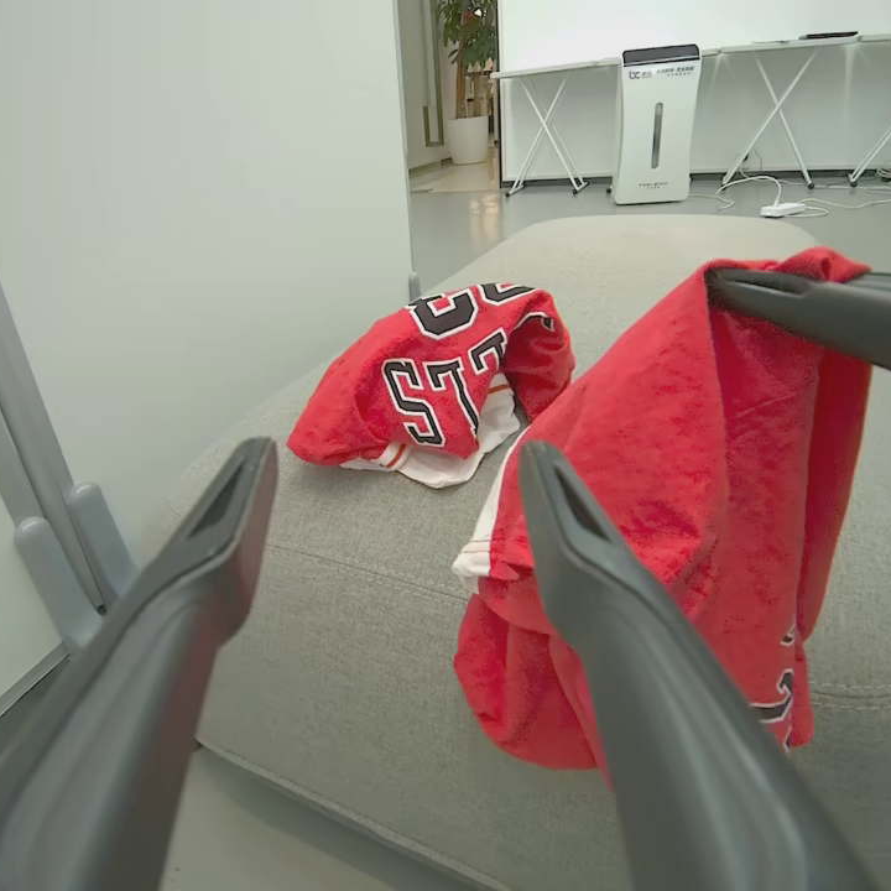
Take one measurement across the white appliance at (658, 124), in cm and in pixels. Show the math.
Real size ≈ 35.2 cm
Edges: (620, 122), (692, 126)
Size in pixels = sqrt((692 - 620)^2 + (126 - 122)^2) = 72 px
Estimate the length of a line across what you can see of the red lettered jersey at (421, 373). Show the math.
Real size ≈ 11.6 cm
Edges: (376, 323), (490, 449)
Size in pixels = sqrt((490 - 376)^2 + (449 - 323)^2) = 170 px
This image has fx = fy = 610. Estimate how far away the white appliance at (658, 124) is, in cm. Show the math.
Distance from the camera = focal length * real size / size in pixels = 610 * 35.2 / 72 = 298.2 cm
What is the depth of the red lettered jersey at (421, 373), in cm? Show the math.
Distance from the camera = focal length * real size / size in pixels = 610 * 11.6 / 170 = 41.6 cm
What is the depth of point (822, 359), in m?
0.185
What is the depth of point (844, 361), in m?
0.182
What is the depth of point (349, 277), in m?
1.157
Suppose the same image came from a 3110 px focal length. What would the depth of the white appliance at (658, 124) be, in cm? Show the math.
Distance from the camera = focal length * real size / size in pixels = 3110 * 35.2 / 72 = 1520.4 cm
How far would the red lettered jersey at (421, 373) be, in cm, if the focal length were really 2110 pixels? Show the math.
Distance from the camera = focal length * real size / size in pixels = 2110 * 11.6 / 170 = 144.0 cm
